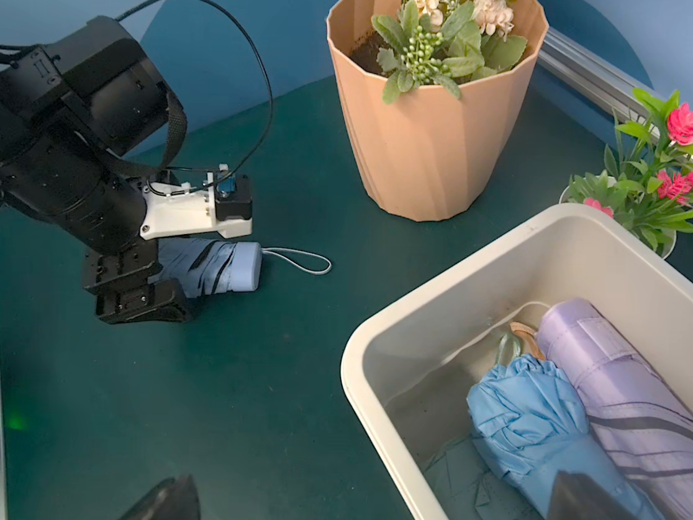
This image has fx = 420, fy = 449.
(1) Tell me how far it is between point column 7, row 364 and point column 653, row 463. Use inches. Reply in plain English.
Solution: distance from point column 7, row 364 to point column 653, row 463 is roughly 21.7 in
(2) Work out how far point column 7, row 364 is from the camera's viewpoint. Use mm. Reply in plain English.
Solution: The depth of point column 7, row 364 is 428 mm.
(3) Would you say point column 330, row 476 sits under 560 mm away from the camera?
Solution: Yes.
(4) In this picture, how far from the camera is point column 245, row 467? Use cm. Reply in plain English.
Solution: In camera coordinates, point column 245, row 467 has a depth of 35.6 cm.
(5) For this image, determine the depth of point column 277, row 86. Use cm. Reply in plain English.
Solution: The range from the camera to point column 277, row 86 is 64.2 cm.
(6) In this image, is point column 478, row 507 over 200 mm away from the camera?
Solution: Yes.
